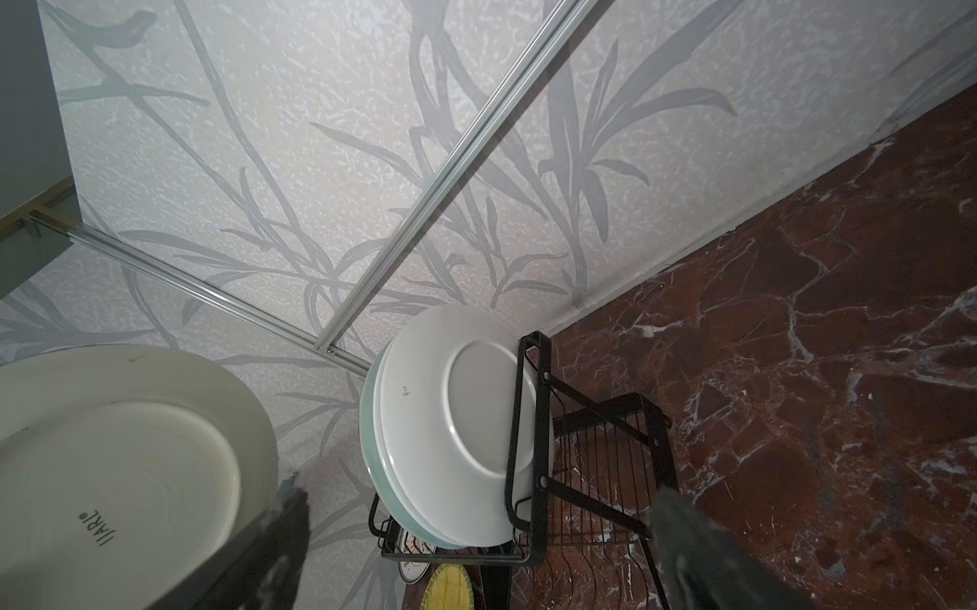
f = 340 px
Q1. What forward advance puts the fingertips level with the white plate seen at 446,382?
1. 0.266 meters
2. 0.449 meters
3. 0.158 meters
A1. 3

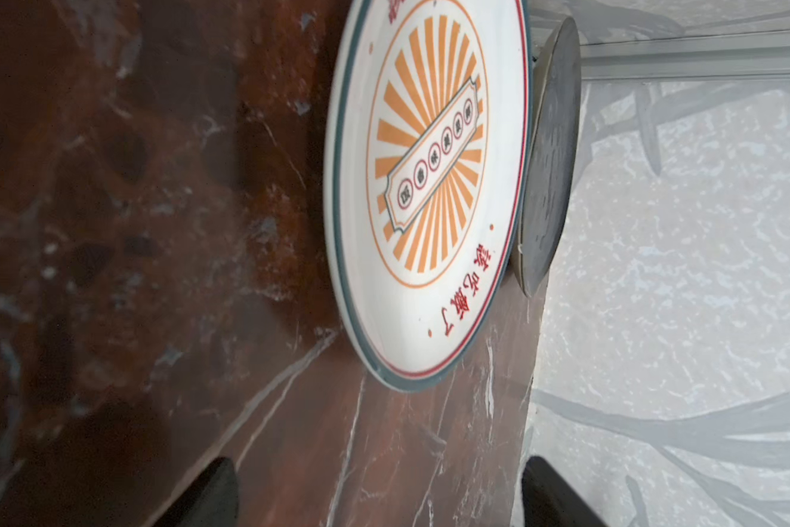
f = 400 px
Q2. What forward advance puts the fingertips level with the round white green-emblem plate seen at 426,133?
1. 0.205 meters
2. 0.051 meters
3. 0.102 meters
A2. 3

